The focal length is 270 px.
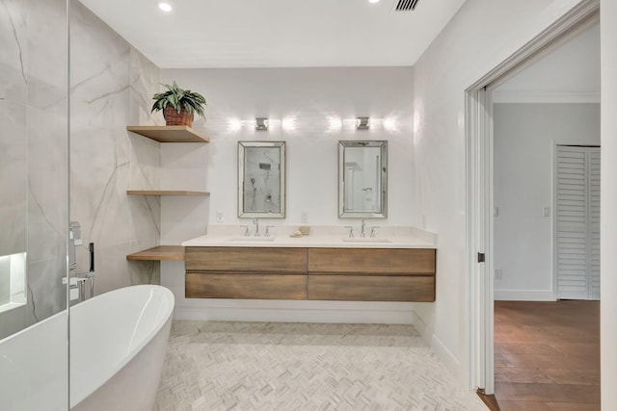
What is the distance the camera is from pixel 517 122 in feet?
10.8

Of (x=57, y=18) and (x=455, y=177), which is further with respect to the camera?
(x=455, y=177)

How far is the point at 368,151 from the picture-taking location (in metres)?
2.76

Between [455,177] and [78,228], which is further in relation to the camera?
[455,177]

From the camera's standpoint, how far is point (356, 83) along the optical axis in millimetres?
2768

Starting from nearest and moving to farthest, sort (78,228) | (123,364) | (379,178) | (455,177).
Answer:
1. (123,364)
2. (78,228)
3. (455,177)
4. (379,178)

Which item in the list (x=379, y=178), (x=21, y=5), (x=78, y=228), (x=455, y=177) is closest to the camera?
(x=21, y=5)

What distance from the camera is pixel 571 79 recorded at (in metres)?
2.96

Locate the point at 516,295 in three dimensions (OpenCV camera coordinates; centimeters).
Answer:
(251, 108, 328)

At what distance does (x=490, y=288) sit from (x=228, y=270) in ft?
6.26

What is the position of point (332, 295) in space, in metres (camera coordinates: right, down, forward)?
(0.20, 0.76, 2.27)

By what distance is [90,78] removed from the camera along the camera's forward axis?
78.2 inches

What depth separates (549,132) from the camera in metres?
3.27

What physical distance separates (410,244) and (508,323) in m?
1.46

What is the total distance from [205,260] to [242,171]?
0.96 metres

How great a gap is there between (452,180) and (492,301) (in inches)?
33.1

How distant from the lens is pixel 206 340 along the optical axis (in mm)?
2412

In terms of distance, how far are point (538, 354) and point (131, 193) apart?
3602 mm

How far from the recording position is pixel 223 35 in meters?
2.23

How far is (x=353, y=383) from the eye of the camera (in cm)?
185

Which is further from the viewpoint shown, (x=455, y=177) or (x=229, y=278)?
(x=229, y=278)

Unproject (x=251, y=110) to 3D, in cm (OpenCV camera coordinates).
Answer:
(-59, -98, 279)

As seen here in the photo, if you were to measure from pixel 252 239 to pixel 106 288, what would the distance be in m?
1.21
